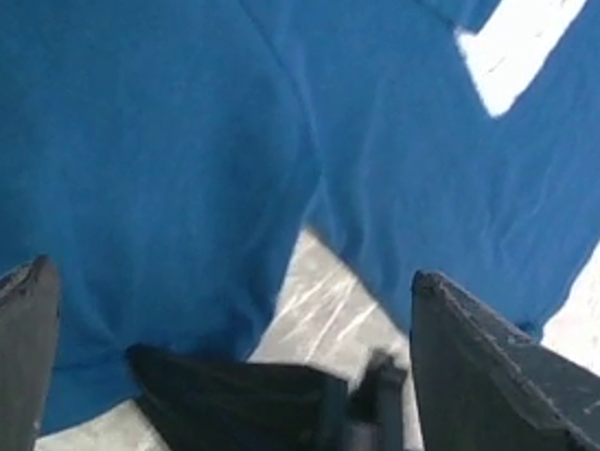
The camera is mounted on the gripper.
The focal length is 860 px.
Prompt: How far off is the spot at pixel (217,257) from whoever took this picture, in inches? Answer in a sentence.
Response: The depth of the spot at pixel (217,257) is 13.2 in.

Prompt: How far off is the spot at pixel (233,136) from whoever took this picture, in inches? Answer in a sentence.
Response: The depth of the spot at pixel (233,136) is 12.3 in.

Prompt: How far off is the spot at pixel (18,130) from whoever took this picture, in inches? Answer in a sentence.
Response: The depth of the spot at pixel (18,130) is 9.8 in.

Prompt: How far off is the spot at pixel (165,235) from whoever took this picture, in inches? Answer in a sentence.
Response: The depth of the spot at pixel (165,235) is 12.4 in.

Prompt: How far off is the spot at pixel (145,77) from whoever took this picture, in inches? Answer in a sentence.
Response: The depth of the spot at pixel (145,77) is 10.8 in.

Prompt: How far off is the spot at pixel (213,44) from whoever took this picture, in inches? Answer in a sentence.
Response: The depth of the spot at pixel (213,44) is 11.4 in.

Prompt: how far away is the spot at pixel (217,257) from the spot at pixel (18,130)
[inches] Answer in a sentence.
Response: Measured in 3D, the distance from the spot at pixel (18,130) to the spot at pixel (217,257) is 4.3 in.

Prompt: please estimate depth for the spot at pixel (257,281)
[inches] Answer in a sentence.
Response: The spot at pixel (257,281) appears at a camera distance of 13.7 in.

